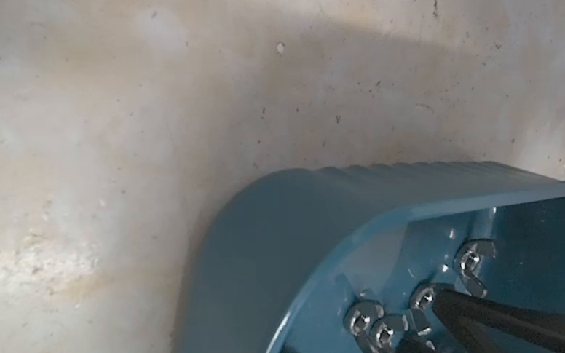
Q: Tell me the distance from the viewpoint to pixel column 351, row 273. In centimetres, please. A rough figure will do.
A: Its depth is about 25 cm.
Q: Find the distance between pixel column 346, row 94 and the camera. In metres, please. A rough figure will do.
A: 0.21 m, roughly.
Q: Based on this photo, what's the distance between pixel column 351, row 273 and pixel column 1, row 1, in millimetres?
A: About 192 mm apart.
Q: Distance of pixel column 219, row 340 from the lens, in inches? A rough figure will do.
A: Pixel column 219, row 340 sits about 6 in away.
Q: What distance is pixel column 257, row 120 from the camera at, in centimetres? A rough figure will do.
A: It's 19 cm away.
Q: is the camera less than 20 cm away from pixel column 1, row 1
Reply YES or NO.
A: YES
